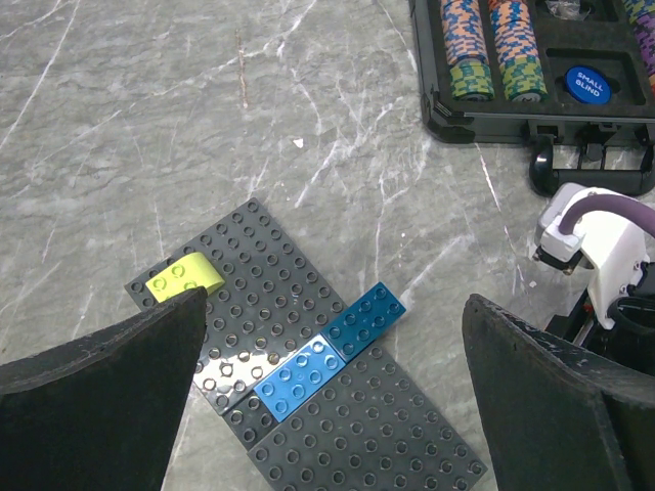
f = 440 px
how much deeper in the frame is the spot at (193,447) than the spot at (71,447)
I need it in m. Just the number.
0.256
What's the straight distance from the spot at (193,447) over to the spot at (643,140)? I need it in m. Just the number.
0.489
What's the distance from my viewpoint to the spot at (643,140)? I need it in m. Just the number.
0.412
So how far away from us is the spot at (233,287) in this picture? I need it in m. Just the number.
0.361
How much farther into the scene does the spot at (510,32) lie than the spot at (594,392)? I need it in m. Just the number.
0.348
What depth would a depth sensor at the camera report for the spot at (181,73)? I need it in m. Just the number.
0.457
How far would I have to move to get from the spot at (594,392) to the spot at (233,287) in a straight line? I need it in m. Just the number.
0.317
